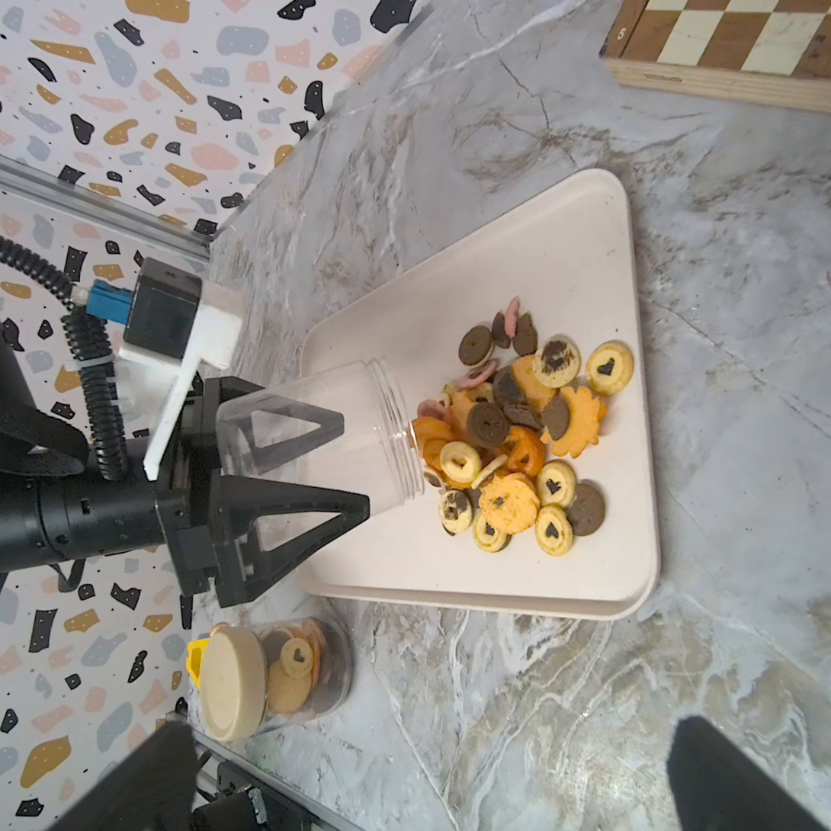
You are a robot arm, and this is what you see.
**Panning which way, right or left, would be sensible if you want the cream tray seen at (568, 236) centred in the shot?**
right

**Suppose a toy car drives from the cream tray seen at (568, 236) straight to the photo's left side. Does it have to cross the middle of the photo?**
yes

